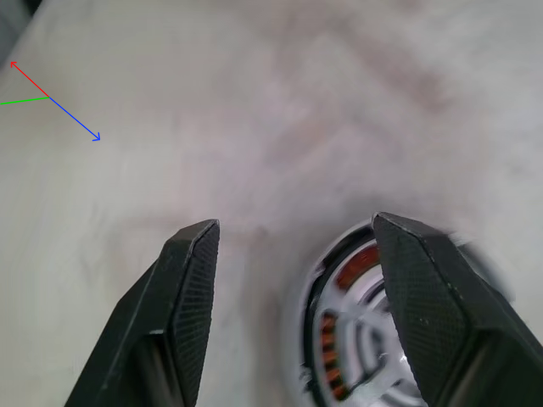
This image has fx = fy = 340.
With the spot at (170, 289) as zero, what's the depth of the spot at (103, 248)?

7.1 centimeters

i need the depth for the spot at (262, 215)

15.6 centimeters

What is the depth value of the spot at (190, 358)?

7.0 centimeters

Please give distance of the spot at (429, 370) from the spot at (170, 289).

5.6 centimeters

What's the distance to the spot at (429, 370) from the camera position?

6.9 centimeters

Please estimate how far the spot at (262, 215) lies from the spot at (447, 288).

10.0 centimeters

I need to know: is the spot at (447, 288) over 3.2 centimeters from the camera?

Yep

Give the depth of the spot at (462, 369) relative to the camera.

6.0 centimeters

